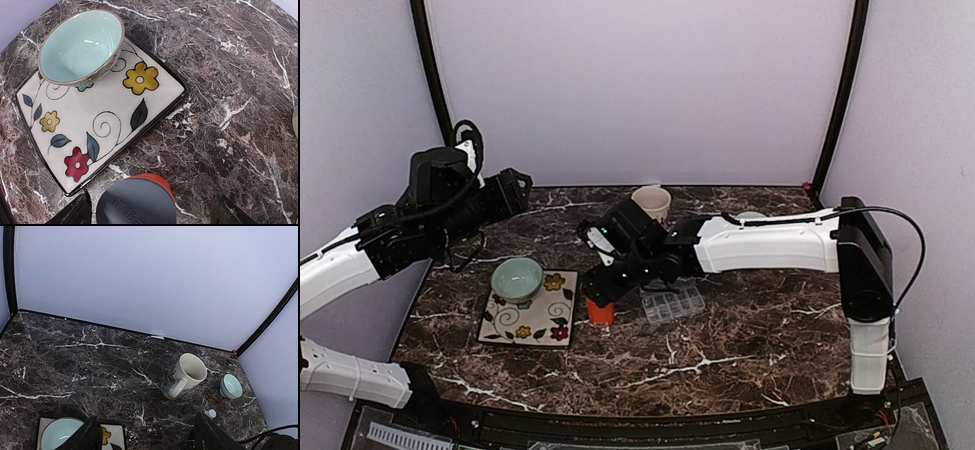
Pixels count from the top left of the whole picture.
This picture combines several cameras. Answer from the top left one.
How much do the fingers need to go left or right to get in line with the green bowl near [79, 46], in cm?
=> Around 10.3 cm to the left.
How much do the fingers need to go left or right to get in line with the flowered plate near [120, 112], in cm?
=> Around 4.0 cm to the left.
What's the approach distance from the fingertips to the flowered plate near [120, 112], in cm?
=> 13.6 cm from the fingertips.
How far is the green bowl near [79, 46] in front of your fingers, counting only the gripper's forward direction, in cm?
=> Estimated 18.0 cm.
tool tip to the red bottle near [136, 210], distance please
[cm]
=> It measures 0.9 cm.
